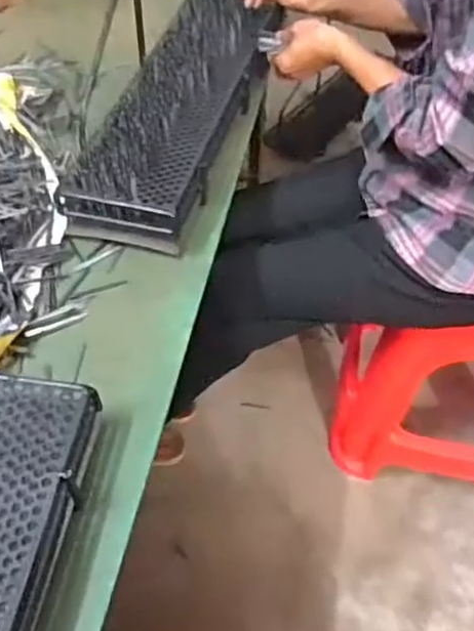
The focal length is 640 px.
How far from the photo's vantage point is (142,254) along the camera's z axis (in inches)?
30.29

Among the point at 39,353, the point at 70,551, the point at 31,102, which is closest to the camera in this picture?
the point at 70,551

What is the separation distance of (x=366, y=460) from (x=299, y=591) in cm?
27.6

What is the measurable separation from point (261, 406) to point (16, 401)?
31.17 inches

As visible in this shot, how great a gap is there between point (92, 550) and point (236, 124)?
1.982ft

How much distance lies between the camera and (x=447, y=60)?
69.3cm

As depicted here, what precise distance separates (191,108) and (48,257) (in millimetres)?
269

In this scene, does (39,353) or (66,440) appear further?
(39,353)

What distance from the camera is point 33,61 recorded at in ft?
3.444

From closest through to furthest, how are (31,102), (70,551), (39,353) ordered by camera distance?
(70,551), (39,353), (31,102)

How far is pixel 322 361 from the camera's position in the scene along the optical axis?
4.637ft

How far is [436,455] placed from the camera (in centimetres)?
114.1

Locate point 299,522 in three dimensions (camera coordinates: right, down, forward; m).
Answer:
(0.116, 0.389, 1.175)

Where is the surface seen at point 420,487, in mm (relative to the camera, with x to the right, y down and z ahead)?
(355, 336, 1222)

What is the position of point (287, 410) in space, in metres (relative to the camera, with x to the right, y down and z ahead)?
(0.105, 0.199, 1.309)

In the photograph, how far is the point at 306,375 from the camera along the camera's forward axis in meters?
1.378

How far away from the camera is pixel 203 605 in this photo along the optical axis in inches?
44.03

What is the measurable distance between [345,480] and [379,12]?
0.813 metres

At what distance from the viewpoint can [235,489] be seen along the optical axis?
1.217m

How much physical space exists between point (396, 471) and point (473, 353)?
1.110ft

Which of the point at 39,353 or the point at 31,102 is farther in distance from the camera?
the point at 31,102

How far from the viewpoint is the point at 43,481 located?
511 millimetres

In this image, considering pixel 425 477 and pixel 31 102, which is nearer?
pixel 31 102
